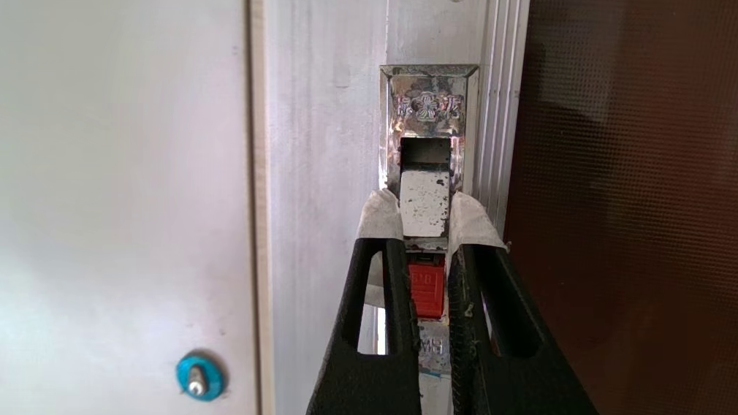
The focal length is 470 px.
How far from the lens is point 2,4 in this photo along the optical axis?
1.307 ft

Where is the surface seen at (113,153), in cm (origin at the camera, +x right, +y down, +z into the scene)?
(-22.0, -4.6, 41.0)

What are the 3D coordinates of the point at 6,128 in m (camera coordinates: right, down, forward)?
(-0.322, -0.070, 0.426)

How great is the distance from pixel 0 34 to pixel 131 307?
0.841 feet

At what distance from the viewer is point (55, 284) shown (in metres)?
0.45

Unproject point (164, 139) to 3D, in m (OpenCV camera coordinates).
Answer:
(-0.171, -0.056, 0.397)

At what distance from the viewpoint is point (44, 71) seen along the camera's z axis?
0.41m

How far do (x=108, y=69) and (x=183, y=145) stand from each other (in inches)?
3.39

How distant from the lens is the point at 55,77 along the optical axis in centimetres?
40.5

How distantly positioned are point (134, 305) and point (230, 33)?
0.859 feet

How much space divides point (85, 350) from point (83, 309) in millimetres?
44

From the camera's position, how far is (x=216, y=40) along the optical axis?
0.37 m

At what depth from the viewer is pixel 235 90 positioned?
1.227 ft

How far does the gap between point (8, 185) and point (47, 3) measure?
16.9 centimetres

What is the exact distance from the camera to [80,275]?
1.460 feet

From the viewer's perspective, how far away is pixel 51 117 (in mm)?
414

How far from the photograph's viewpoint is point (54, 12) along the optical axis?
390mm

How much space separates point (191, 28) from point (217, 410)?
0.34 metres
